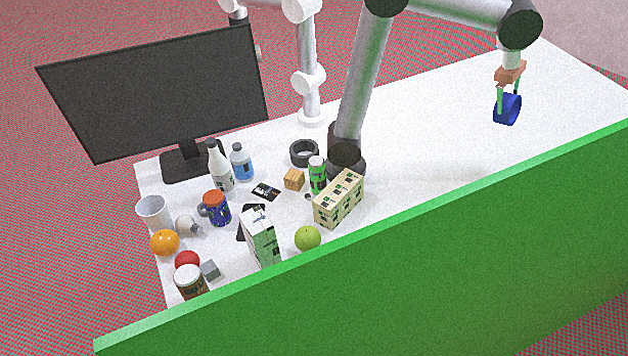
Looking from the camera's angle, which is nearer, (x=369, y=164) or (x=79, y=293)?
(x=369, y=164)

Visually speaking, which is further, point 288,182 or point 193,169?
point 193,169

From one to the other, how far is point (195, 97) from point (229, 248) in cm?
48.4

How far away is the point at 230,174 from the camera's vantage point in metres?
1.401

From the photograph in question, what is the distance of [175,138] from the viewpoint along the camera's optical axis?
1.506 meters

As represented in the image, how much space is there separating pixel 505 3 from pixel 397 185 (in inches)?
24.49

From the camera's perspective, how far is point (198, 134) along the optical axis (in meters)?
1.525

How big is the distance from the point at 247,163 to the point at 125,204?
4.555 ft

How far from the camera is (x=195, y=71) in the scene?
1.371 m

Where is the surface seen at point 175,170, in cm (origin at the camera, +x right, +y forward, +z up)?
(-46.9, 156.0, 2.6)

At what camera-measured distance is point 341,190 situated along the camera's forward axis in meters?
1.311

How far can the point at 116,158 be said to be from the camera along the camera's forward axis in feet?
4.866

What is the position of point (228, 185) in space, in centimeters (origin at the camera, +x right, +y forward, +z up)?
(-26.4, 141.1, -2.4)

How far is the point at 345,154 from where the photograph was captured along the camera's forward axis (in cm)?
137.3

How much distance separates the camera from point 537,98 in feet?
5.587

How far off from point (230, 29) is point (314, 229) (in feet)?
2.062
